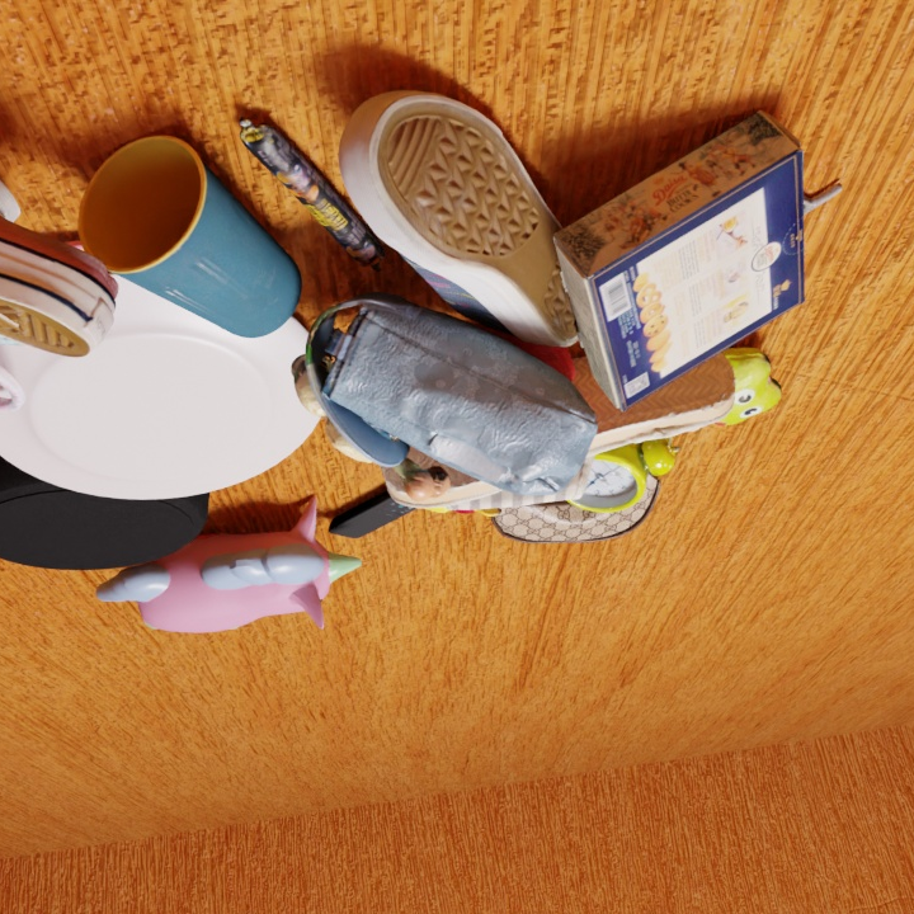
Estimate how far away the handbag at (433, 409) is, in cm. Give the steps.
Edge pixels: (305, 349), (591, 444)
Real size across the view ≈ 19.1 cm
Apparent size = √((591 − 305)² + (444 − 349)²) = 301 px
Focal length ≈ 1160 px
Distance from the camera = focal length × real size / apparent size = 1160 × 19.1 / 301 = 73.6 cm
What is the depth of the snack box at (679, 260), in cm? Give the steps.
Edge pixels: (578, 329), (804, 192)
Real size across the view ≈ 16.0 cm
Apparent size = √((804 − 578)² + (329 − 192)²) = 264 px
Distance from the camera = focal length × real size / apparent size = 1160 × 16.0 / 264 = 70.3 cm
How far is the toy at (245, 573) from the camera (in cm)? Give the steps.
Edge pixels: (96, 597), (316, 518)
Real size across the view ≈ 21.6 cm
Apparent size = √((316 − 96)² + (597 − 518)²) = 234 px
Distance from the camera = focal length × real size / apparent size = 1160 × 21.6 / 234 = 107.1 cm
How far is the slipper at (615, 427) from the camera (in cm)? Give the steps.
Edge pixels: (425, 508), (721, 354)
Real size across the view ≈ 25.1 cm
Apparent size = √((721 − 425)² + (508 − 354)²) = 334 px
Distance from the camera = focal length × real size / apparent size = 1160 × 25.1 / 334 = 87.2 cm
